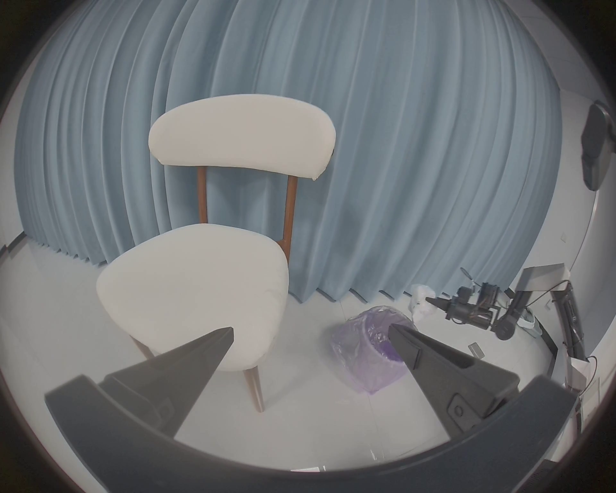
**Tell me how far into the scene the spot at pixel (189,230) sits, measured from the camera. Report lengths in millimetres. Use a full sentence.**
The image puts the spot at pixel (189,230) at a depth of 400 millimetres.

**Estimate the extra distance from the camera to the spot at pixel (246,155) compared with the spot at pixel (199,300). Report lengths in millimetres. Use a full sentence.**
Relative to the spot at pixel (199,300), the spot at pixel (246,155) is further back by 134 millimetres.

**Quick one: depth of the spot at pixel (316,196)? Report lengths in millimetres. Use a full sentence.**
The z-distance from the camera to the spot at pixel (316,196) is 570 millimetres.

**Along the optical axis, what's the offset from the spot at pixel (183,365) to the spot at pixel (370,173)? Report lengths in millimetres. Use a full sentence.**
The difference in camera distance, the spot at pixel (370,173) minus the spot at pixel (183,365), is 487 millimetres.

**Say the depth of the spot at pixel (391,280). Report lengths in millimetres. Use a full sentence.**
From the lens, the spot at pixel (391,280) is about 922 millimetres away.

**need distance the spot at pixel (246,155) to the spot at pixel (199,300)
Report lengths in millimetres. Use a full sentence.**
As the crow flies, the spot at pixel (246,155) to the spot at pixel (199,300) is 339 millimetres.

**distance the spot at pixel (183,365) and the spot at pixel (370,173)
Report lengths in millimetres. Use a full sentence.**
The real-world distance between the spot at pixel (183,365) and the spot at pixel (370,173) is approximately 635 millimetres.

